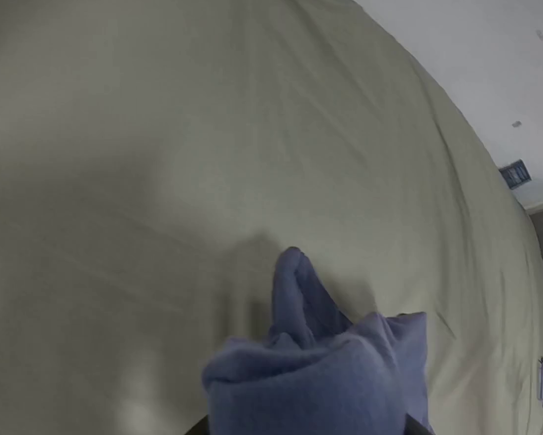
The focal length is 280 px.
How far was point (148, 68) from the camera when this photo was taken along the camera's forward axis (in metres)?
0.191

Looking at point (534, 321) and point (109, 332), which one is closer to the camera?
point (109, 332)

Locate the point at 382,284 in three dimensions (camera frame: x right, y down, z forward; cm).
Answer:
(10.0, 5.9, 23.4)

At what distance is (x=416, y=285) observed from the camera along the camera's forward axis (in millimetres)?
262

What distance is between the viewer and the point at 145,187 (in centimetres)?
16.0

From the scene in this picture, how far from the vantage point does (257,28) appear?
28.6cm

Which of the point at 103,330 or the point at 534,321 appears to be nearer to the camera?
the point at 103,330

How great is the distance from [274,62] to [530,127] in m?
1.258

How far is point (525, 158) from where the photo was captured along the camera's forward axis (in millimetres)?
964

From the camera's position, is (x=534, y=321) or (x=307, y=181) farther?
(x=534, y=321)

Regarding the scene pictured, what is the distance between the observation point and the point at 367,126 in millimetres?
325

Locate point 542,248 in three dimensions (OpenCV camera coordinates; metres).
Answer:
(1.351, 0.077, 0.960)

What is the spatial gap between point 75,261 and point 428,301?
12.46 inches

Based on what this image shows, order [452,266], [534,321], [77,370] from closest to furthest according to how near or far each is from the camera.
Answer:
1. [77,370]
2. [452,266]
3. [534,321]

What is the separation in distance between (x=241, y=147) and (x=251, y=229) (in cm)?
6.4

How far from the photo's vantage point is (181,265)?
0.153 metres

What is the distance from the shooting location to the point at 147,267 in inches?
5.63

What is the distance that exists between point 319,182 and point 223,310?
13.7 cm

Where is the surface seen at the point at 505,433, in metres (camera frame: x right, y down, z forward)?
(0.462, 0.410, 0.299)

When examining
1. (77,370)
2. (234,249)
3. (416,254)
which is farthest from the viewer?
(416,254)

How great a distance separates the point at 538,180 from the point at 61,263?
69.06 inches

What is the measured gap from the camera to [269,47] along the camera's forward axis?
0.924ft

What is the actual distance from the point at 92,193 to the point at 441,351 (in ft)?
1.152
